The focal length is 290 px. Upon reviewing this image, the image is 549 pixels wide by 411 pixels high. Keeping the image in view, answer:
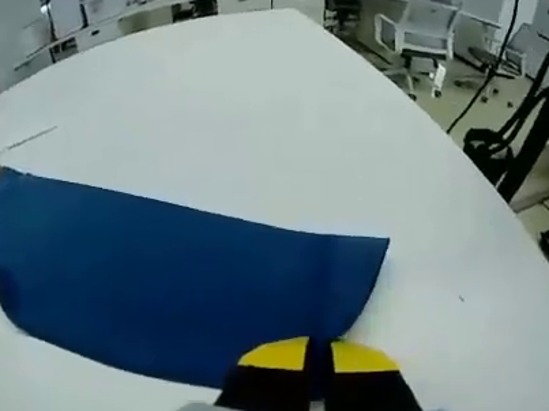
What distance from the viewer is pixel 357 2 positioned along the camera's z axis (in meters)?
2.61

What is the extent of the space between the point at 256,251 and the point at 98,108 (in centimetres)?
34.9

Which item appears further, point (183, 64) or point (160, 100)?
point (183, 64)

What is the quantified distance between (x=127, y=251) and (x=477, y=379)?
205 millimetres

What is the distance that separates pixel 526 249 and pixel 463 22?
11.321 feet

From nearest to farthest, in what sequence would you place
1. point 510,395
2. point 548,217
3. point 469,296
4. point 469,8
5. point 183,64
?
1. point 510,395
2. point 469,296
3. point 183,64
4. point 548,217
5. point 469,8

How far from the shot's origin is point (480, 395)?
0.09m

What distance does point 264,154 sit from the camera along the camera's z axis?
9.11 inches

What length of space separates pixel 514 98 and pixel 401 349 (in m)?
3.41

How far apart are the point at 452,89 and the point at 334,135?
2.64 meters

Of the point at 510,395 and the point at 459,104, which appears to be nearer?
the point at 510,395

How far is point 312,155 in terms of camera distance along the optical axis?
0.23m

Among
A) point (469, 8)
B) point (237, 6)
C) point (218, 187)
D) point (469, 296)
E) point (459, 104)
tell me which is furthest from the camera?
point (469, 8)

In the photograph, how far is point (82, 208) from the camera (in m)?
0.18

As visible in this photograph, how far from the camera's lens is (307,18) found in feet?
2.15

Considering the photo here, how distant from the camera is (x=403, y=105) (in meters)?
0.29

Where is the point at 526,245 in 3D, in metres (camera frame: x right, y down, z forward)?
(0.181, 0.030, 0.148)

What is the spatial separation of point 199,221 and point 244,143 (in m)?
0.10

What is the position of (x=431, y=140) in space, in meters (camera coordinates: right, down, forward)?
(0.146, -0.062, 0.237)

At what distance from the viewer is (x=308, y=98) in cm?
29.9

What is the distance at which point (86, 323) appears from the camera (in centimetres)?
12.5

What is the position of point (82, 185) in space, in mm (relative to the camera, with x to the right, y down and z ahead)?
(-164, -16, 203)

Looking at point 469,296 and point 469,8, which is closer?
point 469,296
